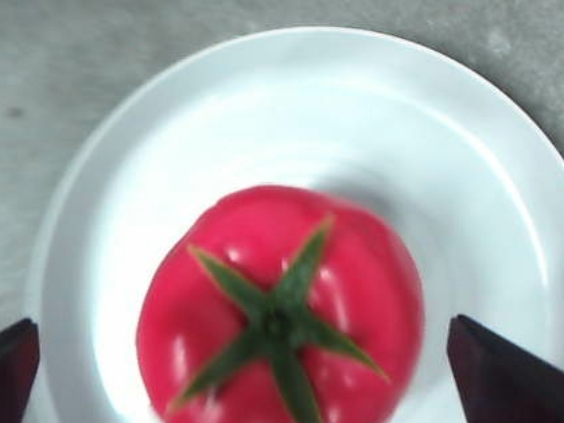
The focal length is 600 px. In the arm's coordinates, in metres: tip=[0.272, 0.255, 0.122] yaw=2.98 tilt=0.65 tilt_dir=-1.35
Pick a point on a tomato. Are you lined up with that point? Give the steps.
Tomato: pixel (283, 328)
Spot straight below the gripper: (274, 336)
Gap right in the picture ≈ 0.002 m
Gap up in the picture ≈ 0.002 m
Picture right, in the arm's axes = (cos(yaw), sin(yaw)) = (cos(2.98), sin(2.98)) = (-0.987, 0.161)
Picture up, in the arm's axes = (-sin(yaw), cos(yaw)) = (-0.161, -0.987)
Move = gap right × picture right + gap up × picture up = 0.002 × (-0.987, 0.161) + 0.002 × (-0.161, -0.987) = (-0.002, -0.002) m
Target = tip + move = (0.272, 0.255) + (-0.002, -0.002) = (0.270, 0.253) m
Distance to move = √((-0.002)² + (-0.002)²) = 0.003 m
Lined up (within 0.02 m)? 0.003 < 0.02, so yes
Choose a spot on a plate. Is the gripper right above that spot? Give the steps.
Plate: pixel (124, 220)
Spot straight below the gripper: (274, 336)
Gap right in the picture ≈ -0.071 m
Gap up in the picture ≈ 0.041 m
Picture right, in the arm's axes = (cos(yaw), sin(yaw)) = (cos(2.98), sin(2.98)) = (-0.987, 0.161)
Picture up, in the arm's axes = (-sin(yaw), cos(yaw)) = (-0.161, -0.987)
Move = gap right × picture right + gap up × picture up = -0.071 × (-0.987, 0.161) + 0.041 × (-0.161, -0.987) = (0.063, -0.052) m
Target = tip + move = (0.272, 0.255) + (0.063, -0.052) = (0.335, 0.203) m
Distance to move = √(0.063² + (-0.052)²) = 0.082 m
Lined up (within 0.02 m)? 0.082 ≥ 0.02, so no
